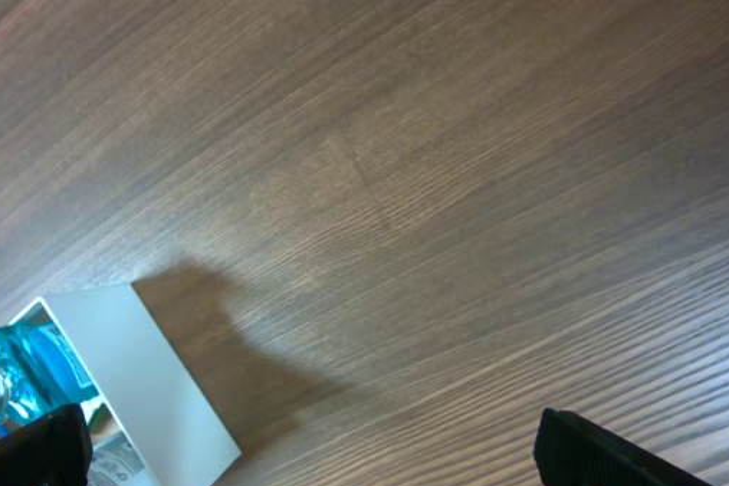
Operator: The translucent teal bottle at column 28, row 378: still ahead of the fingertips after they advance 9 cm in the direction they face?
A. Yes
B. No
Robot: A
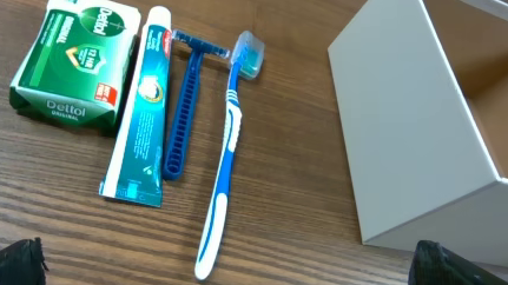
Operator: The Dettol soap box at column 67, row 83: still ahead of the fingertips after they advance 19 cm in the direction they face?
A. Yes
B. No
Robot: B
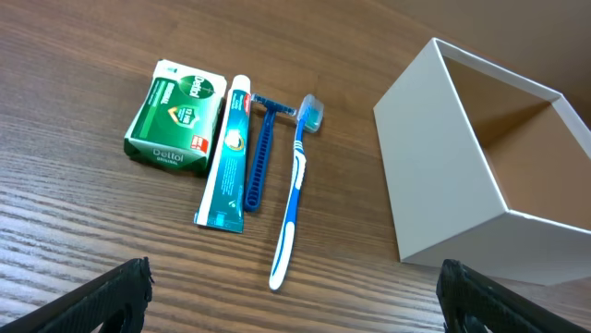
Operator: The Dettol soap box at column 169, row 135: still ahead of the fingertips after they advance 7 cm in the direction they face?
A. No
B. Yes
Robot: B
